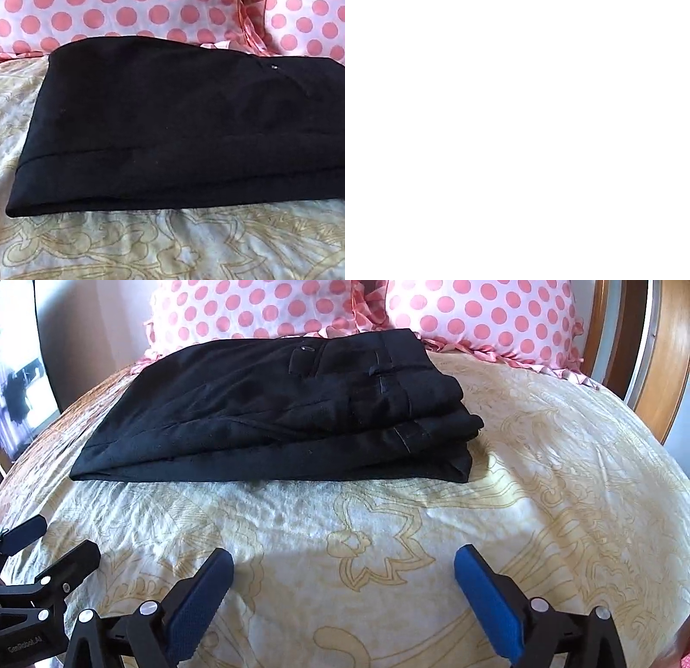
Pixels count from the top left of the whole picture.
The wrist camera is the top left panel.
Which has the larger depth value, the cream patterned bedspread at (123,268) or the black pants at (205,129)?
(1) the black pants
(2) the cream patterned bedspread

(1) the black pants

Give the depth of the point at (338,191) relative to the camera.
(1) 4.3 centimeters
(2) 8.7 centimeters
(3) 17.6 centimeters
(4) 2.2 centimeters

(3) 17.6 centimeters

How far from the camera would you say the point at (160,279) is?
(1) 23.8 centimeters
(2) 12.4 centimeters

(2) 12.4 centimeters

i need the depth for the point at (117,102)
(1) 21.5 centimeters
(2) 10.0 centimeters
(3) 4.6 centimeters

(1) 21.5 centimeters

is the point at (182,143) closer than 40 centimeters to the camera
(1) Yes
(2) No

(1) Yes

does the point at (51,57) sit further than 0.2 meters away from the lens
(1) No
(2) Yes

(2) Yes

